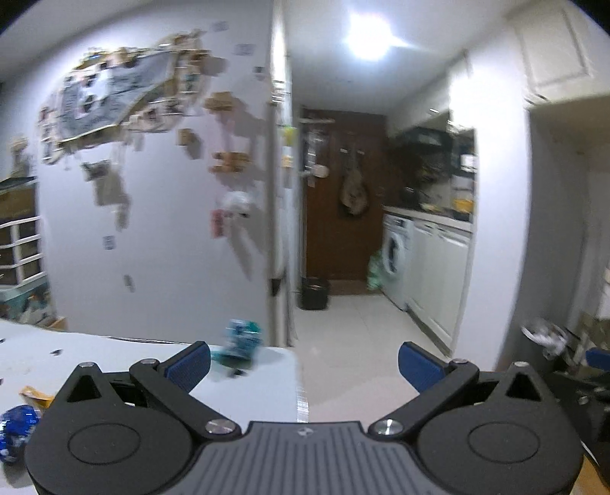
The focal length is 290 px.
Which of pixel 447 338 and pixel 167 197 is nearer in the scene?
pixel 167 197

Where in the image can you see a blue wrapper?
(17, 428)

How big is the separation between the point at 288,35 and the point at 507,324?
193.1 centimetres

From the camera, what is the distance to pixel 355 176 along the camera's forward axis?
2951mm

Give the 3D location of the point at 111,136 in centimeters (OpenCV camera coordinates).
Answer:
(-77.4, -57.0, 84.8)

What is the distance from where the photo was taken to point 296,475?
46 millimetres

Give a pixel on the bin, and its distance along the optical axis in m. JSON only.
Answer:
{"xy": [545, 337], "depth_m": 0.913}

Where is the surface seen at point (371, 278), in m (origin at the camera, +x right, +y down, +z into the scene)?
(0.748, -0.001, 3.110)

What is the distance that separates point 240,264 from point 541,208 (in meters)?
1.300

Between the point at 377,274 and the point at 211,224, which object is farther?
the point at 377,274

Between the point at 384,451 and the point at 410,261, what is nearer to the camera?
the point at 384,451

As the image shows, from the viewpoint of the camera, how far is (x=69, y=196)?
90.3 cm

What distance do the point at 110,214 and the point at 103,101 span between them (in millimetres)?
505

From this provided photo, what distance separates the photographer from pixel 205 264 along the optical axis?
102.4 centimetres

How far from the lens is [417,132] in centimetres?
219.6

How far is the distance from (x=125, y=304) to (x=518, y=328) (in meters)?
1.796

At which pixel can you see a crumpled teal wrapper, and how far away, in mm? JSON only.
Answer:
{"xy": [239, 341], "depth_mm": 468}

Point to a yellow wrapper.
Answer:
(38, 396)

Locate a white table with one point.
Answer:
[114,366]

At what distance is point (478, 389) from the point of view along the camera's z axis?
81 mm

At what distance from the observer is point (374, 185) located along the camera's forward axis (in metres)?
3.009

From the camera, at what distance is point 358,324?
231.1 centimetres
